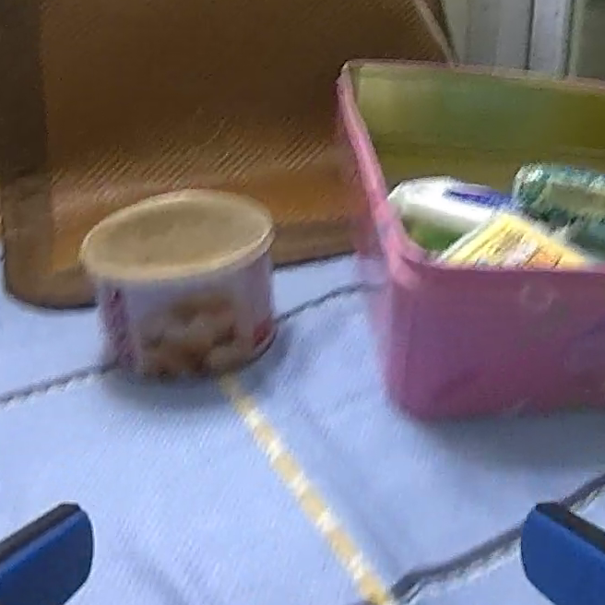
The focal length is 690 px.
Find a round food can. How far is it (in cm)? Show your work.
Pixel: (179, 268)
Opposite edges: (96, 291), (271, 277)
Apparent size = sqrt((271 - 96)**2 + (291 - 277)**2) = 176 px
True size ~ 7.7 cm
Distance from the camera = focal length * true size / apparent size = 690 * 7.7 / 176 = 30.2 cm
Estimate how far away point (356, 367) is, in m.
0.308
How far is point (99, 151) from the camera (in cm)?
46.7
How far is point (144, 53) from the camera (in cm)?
45.0
